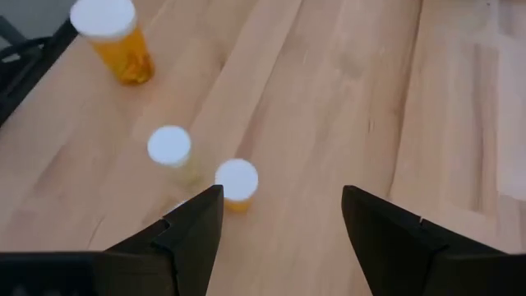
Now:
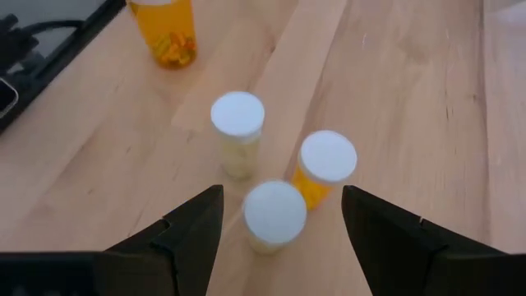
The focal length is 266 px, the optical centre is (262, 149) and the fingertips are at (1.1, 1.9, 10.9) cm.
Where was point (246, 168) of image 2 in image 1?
[191, 177]
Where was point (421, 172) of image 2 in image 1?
[339, 178]
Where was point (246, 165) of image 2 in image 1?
[192, 174]
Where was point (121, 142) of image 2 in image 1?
[87, 153]
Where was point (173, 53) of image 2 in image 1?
[129, 74]
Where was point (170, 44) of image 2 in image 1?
[128, 65]
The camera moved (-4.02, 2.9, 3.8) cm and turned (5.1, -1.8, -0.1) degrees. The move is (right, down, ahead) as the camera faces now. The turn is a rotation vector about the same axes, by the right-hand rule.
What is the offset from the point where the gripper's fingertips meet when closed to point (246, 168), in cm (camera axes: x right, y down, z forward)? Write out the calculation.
Same point in image 1: (191, 177)
Lens distortion: small
Without the rotation = (191, 177) rotated by (-5.1, 1.8, 0.1) degrees = (199, 201)
Disparity in x = 199 − 246 = -47 px
Pixels from centre = 199 − 262 = -63 px
Depth = (focal length × move right − pixels from centre × move ahead) / disparity = (266 × (-4.02) − (-63) × 3.8) / (-47) = (-1069.32 − (-239.4)) / (-47) = -829.92 / (-47) = 17.7 cm
Right of the camera = (x − centre x) × depth / focal length = (246 − 262) × 17.7 / 266 = -1.1 cm
Down from the camera = (y − centre y) × depth / focal length = (168 − 149) × 17.7 / 266 = 1.3 cm
From the fingertips = (right, down, depth) − fingertips = (-1.1, 1.3, 17.7) − (1.1, 1.9, 10.9) = (-2.2, -0.6, 6.8) cm
If I closed now, would that point be between the fingertips? no
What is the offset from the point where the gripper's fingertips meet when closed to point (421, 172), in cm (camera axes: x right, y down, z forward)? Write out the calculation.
Same point in image 1: (339, 178)
Lens distortion: small
Without the rotation = (339, 178) rotated by (-5.1, 1.8, 0.1) degrees = (349, 203)
Disparity in x = 349 − 421 = -72 px
Pixels from centre = 349 − 262 = 87 px
Depth = (focal length × move right − pixels from centre × move ahead) / disparity = (266 × (-4.02) − 87 × 3.8) / (-72) = (-1069.32 − 330.6) / (-72) = -1399.92 / (-72) = 19.4 cm
Right of the camera = (x − centre x) × depth / focal length = (421 − 262) × 19.4 / 266 = 11.6 cm
Down from the camera = (y − centre y) × depth / focal length = (172 − 149) × 19.4 / 266 = 1.7 cm
From the fingertips = (right, down, depth) − fingertips = (11.6, 1.7, 19.4) − (1.1, 1.9, 10.9) = (10.5, -0.2, 8.5) cm
If I closed now, would that point be between the fingertips? no
